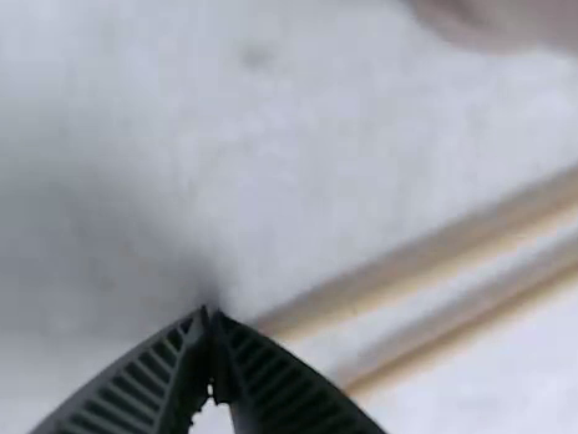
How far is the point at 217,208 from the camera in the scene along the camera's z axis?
0.378ft

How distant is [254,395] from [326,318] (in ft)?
0.11

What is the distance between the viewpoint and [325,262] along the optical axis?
0.12 m

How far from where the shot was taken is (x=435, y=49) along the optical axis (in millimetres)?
102

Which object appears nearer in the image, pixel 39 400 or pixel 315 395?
pixel 315 395

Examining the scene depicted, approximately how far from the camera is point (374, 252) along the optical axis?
12.2 cm

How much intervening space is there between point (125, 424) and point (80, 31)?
67mm

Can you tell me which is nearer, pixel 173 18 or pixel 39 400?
pixel 173 18

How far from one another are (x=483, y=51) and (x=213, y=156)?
0.172 ft

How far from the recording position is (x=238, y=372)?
10.6 centimetres

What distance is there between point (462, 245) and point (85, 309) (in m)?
0.08

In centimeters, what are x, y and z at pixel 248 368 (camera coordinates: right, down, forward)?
(-0.8, 2.8, 10.7)

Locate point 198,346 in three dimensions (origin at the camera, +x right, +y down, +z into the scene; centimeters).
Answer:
(-1.8, 2.6, 11.2)

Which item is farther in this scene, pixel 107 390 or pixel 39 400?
pixel 39 400

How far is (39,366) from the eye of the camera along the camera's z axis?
5.29 inches

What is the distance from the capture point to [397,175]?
113mm

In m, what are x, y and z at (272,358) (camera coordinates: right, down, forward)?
(-0.003, 0.027, 0.109)

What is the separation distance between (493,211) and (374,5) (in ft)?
0.16

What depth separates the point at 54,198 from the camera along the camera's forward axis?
112mm

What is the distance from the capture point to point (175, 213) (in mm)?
116

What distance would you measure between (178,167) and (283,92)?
0.03m
